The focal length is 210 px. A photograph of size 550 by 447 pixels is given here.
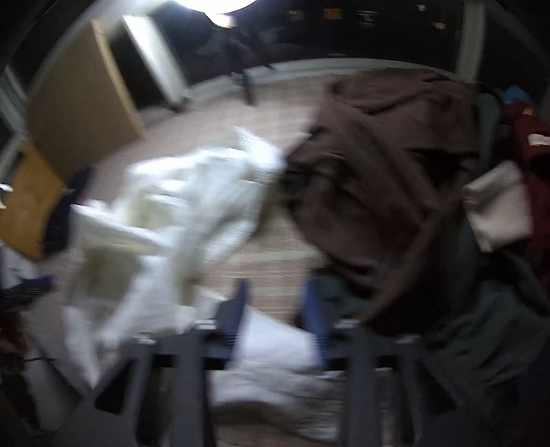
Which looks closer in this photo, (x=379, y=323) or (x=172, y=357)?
(x=172, y=357)

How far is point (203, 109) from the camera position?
0.450 m

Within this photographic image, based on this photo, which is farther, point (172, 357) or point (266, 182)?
point (266, 182)

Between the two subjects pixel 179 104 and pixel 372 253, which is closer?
pixel 372 253

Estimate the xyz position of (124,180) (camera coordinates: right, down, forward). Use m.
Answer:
(-0.357, -0.115, 0.397)

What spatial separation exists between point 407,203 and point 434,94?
14.9cm

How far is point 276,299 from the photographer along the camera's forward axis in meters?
0.221

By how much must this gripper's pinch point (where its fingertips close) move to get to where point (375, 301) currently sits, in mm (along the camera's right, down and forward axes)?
(79, 22, 23)

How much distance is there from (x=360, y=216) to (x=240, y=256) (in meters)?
0.147

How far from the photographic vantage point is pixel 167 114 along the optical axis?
0.495 meters

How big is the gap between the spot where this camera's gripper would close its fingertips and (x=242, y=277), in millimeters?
120

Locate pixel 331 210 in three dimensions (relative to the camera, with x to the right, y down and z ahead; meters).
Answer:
(0.051, -0.017, 0.190)

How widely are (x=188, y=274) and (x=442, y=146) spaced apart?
32.2cm

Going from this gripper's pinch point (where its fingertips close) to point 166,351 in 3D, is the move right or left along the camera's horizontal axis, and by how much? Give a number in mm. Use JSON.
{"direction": "left", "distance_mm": 41}

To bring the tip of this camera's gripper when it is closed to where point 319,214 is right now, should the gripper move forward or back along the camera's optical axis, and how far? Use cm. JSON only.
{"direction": "forward", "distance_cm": 6.8}

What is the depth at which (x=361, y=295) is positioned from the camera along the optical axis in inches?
6.66

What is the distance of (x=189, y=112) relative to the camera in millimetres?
463

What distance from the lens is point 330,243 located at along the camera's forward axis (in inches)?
7.51

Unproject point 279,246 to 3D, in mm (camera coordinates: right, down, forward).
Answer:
(4, 20, 248)

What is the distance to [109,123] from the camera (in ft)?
1.293

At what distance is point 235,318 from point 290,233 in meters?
0.175

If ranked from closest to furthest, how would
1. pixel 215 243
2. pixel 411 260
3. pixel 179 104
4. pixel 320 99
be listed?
1. pixel 411 260
2. pixel 215 243
3. pixel 320 99
4. pixel 179 104

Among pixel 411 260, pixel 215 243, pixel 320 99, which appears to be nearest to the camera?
pixel 411 260

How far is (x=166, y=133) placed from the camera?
1.441 feet

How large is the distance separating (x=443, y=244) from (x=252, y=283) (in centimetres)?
19.6

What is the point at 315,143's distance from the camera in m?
0.213

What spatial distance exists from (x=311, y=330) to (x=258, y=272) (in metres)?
0.161
